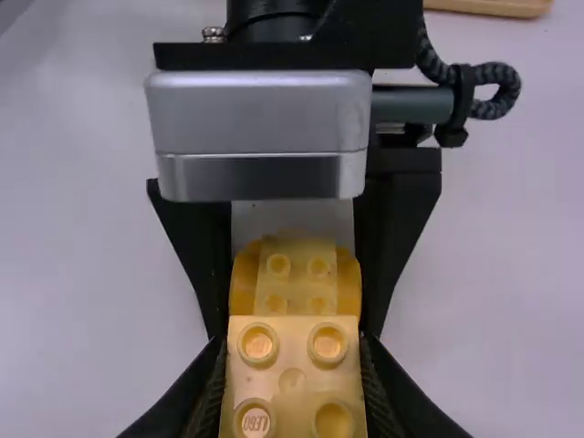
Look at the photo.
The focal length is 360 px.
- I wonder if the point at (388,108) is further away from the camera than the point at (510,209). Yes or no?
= No
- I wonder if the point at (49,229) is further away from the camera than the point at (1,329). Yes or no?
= Yes
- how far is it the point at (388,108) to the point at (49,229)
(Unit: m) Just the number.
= 0.186
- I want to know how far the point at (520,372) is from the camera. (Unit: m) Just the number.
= 0.165
